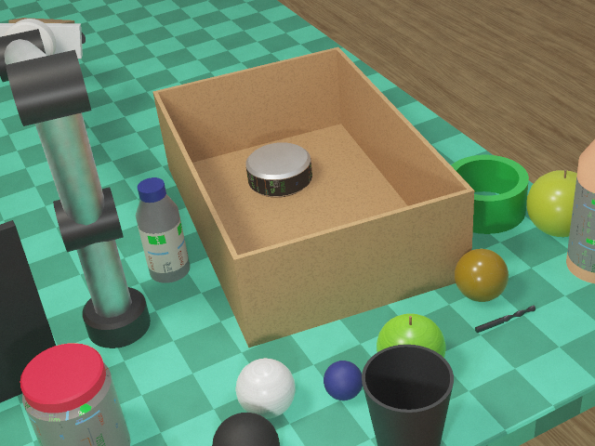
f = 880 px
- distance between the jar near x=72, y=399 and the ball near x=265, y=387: 6.9 inches
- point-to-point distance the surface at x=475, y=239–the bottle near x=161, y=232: 14.4 inches
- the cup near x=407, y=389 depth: 31.4 inches
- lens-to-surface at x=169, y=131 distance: 42.6 inches
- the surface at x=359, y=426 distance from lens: 32.6 inches
